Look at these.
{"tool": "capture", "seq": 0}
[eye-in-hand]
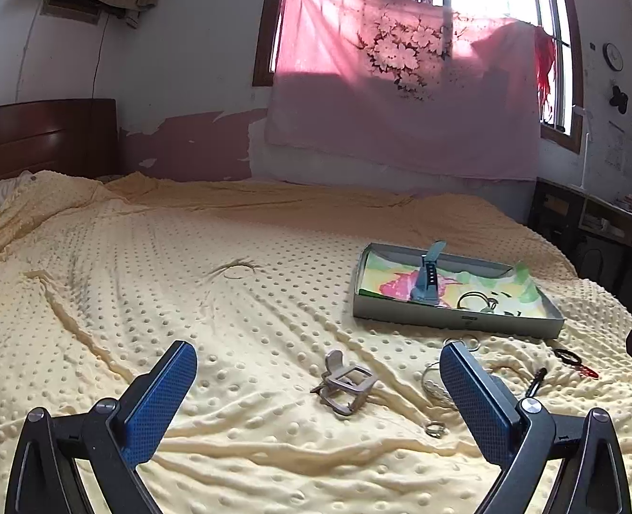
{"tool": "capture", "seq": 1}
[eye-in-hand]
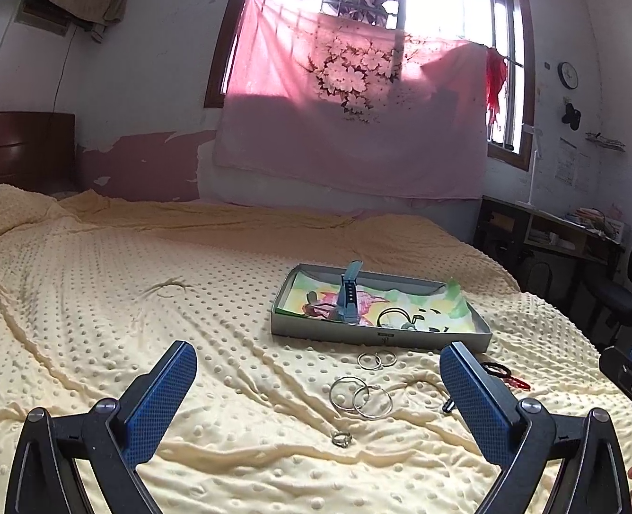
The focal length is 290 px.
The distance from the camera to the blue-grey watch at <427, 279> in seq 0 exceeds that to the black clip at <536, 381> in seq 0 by 16 cm.
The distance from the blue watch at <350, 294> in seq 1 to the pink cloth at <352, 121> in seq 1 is 105 cm.
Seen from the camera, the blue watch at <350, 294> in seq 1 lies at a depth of 46 cm.
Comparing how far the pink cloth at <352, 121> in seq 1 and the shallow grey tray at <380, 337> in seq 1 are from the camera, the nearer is the shallow grey tray.
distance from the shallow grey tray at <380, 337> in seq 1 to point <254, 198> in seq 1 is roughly 111 cm
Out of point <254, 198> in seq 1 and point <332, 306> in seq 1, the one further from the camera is point <254, 198> in seq 1.
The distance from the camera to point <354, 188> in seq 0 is 132 cm.
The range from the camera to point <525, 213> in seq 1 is 101 cm.
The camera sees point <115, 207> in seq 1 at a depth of 116 cm.
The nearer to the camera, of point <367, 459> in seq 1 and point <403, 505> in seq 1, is point <403, 505> in seq 1.
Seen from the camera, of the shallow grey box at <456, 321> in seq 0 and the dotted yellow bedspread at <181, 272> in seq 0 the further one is the dotted yellow bedspread.
